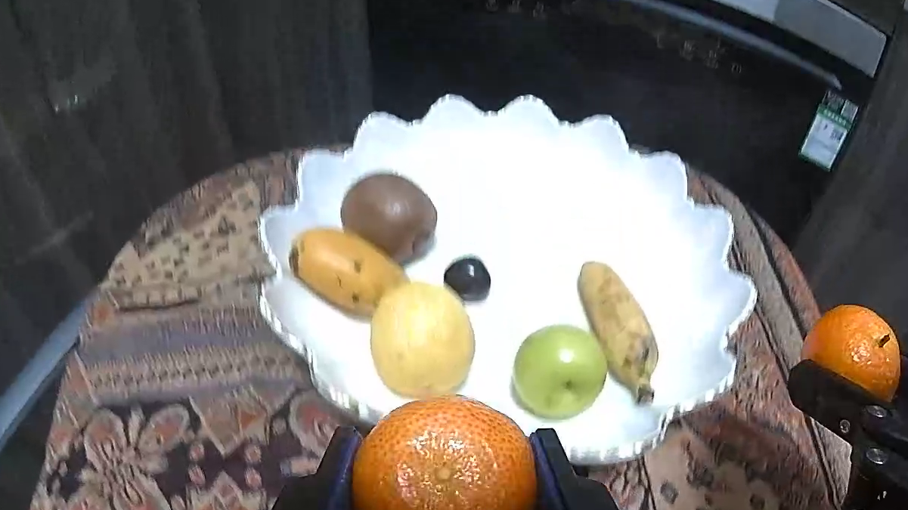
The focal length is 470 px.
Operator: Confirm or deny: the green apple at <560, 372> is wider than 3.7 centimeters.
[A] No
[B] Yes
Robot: [B]
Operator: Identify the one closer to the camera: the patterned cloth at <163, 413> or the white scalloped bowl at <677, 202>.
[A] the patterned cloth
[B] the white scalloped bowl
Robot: [A]
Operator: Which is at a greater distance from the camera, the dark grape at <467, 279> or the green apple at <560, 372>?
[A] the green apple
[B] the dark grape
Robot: [B]
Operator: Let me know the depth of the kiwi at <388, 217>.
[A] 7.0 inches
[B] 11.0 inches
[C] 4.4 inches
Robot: [B]
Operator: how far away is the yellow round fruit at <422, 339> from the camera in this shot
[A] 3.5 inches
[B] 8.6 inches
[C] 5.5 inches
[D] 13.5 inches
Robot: [B]
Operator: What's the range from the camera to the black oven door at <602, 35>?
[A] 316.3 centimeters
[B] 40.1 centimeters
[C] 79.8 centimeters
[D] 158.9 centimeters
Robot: [B]
